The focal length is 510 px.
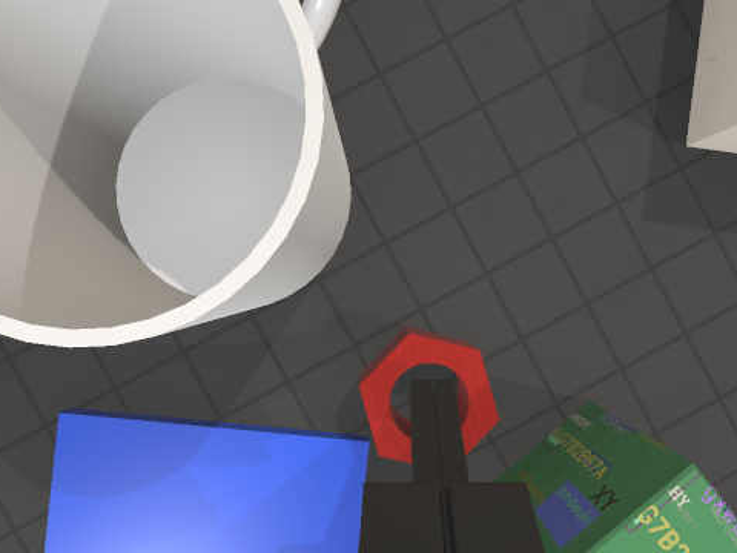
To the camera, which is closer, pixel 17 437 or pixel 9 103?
pixel 9 103

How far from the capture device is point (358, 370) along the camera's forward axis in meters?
0.175

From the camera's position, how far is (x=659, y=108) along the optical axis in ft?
0.566

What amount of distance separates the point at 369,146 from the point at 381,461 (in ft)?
0.356

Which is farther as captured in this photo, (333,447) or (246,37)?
(333,447)

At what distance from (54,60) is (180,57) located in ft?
0.116

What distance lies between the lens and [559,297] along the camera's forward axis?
173 millimetres

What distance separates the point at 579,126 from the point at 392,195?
0.229ft

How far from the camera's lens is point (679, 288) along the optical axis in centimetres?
17.3

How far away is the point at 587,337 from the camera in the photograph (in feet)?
0.568

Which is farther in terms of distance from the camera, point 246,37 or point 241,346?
point 241,346

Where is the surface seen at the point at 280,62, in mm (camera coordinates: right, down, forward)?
(-23, -57, 137)

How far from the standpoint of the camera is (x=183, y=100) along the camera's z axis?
171mm

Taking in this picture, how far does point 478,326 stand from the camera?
174 mm

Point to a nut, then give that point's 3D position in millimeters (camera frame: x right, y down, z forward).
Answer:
[415, 352], at (14, 23, 154)

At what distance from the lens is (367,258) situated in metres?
0.175

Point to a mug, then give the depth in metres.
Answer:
(117, 162), 0.171 metres

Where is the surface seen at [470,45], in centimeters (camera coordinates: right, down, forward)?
(3.5, -8.0, 17.4)

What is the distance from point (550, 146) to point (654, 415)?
0.101 meters
